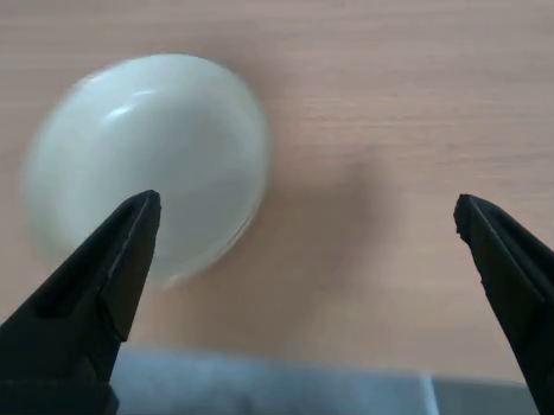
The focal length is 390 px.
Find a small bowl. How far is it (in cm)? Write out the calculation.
Position in the image: (155, 126)
Edges: (34, 137), (263, 191)
Size in the image = sqrt((263 - 34)**2 + (191 - 137)**2) = 235 px
True size ~ 14.6 cm
Distance from the camera = focal length * true size / size in the image = 390 * 14.6 / 235 = 24.2 cm
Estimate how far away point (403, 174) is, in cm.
21.7
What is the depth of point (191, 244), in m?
0.215
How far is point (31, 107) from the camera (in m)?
0.269
